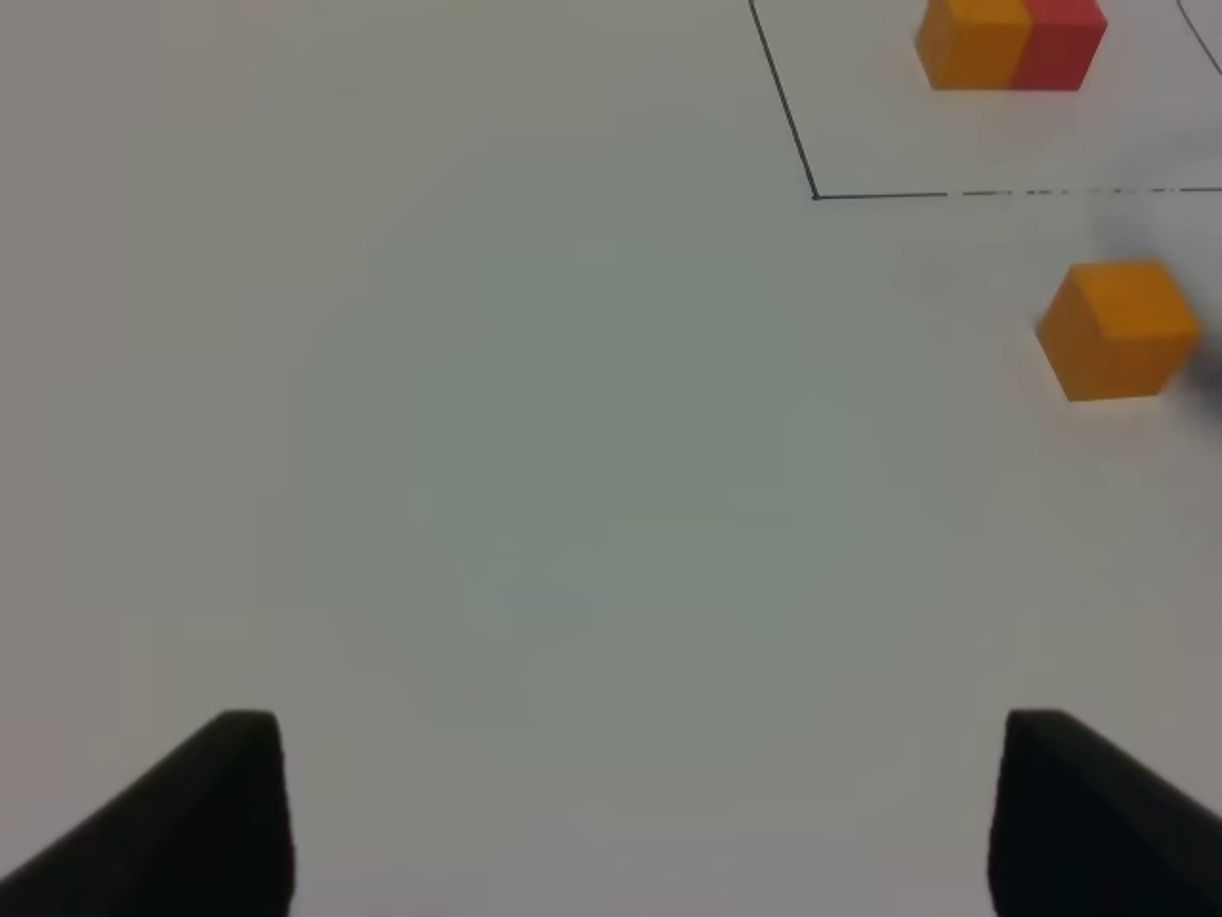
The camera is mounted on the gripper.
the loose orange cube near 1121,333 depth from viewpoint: 36.9 cm
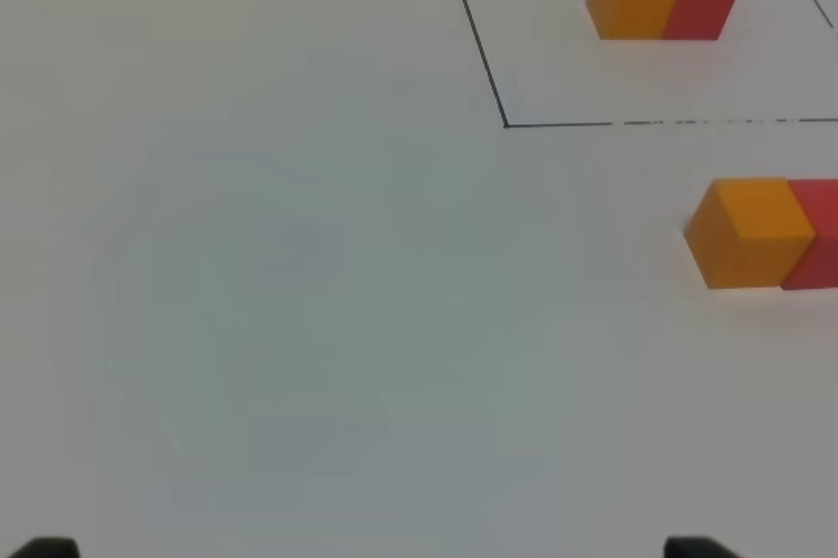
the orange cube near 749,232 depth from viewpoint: 37.0 cm
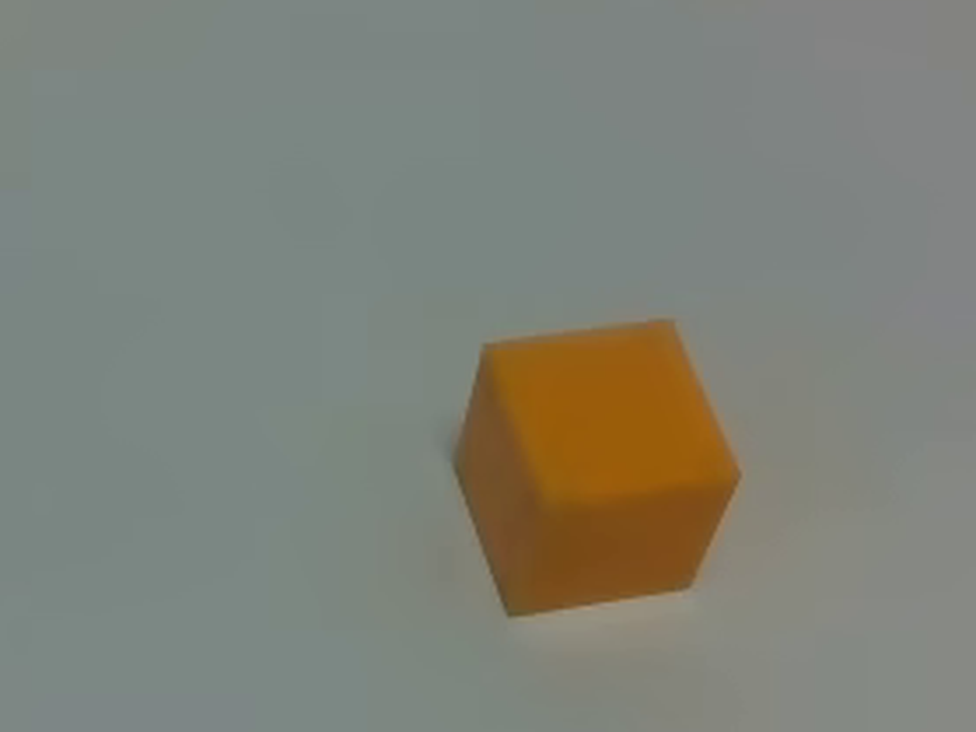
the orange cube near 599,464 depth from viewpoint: 32.5 cm
